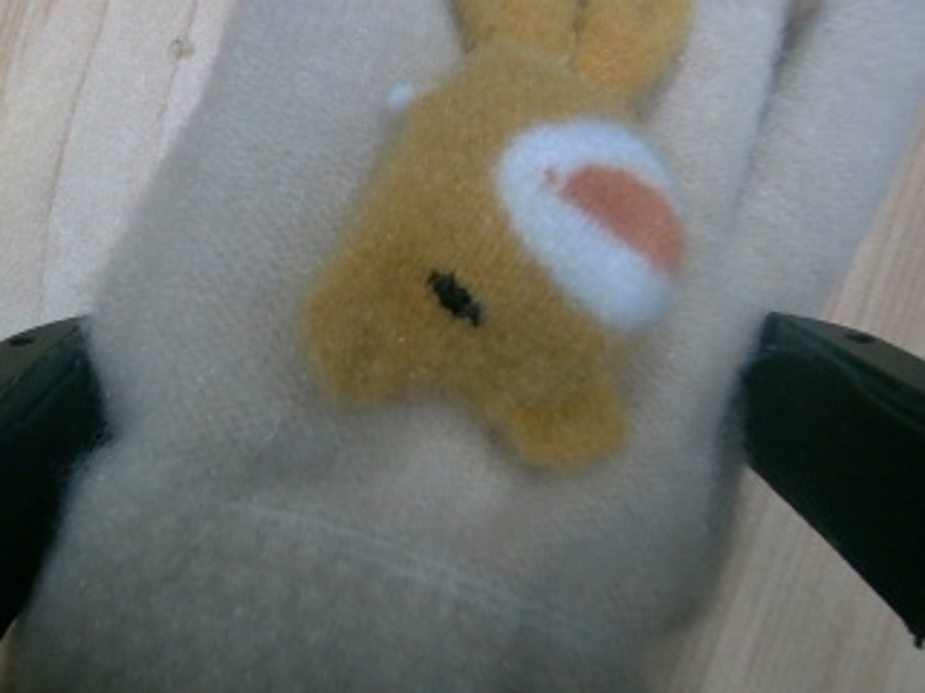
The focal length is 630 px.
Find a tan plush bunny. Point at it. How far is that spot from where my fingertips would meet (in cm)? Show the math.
Where the fingertips would meet: at (440, 357), depth ≈ 11.2 cm
Tan plush bunny: at (492, 290), depth ≈ 5.7 cm
Forward = object depth - fingertip depth = 5.7 - 11.2 = -5.5 cm
Right of the fingertips ≈ 0.0 cm
Down from the fingertips ≈ -0.7 cm
Distance = √(forward² + right² + down²) = √((-5.5)² + 0.0² + (-0.7)²) = 5.5 cm
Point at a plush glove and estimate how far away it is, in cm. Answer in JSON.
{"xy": [319, 544], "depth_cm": 5.8}
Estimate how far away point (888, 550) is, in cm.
6.6
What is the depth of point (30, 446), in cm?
6.7
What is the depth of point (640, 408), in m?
0.07
